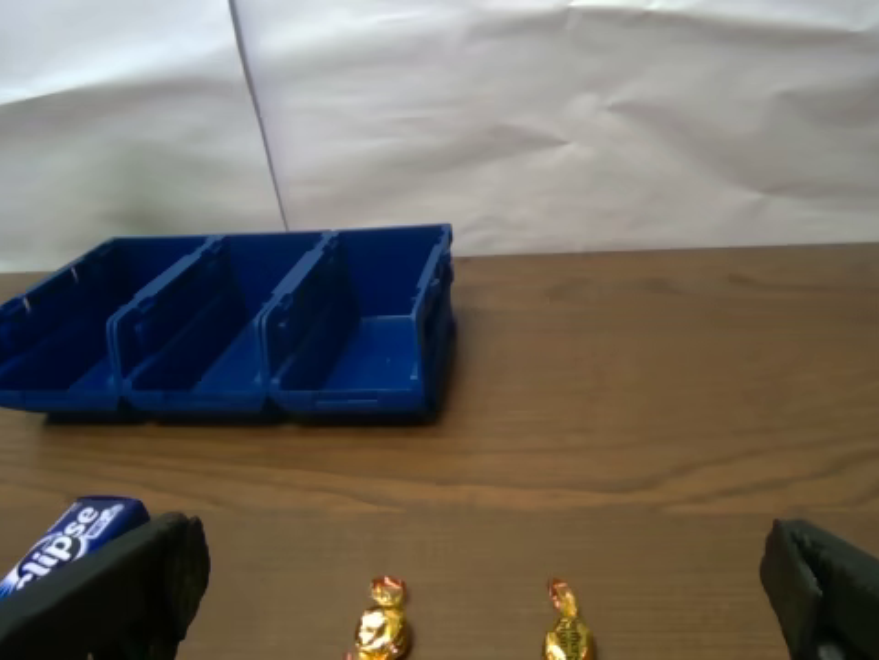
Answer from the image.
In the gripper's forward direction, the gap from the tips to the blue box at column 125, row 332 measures 25 centimetres.
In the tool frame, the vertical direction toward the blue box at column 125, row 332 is down.
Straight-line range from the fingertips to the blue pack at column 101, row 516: 29 centimetres.
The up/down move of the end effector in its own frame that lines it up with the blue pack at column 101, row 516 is 15 centimetres down.
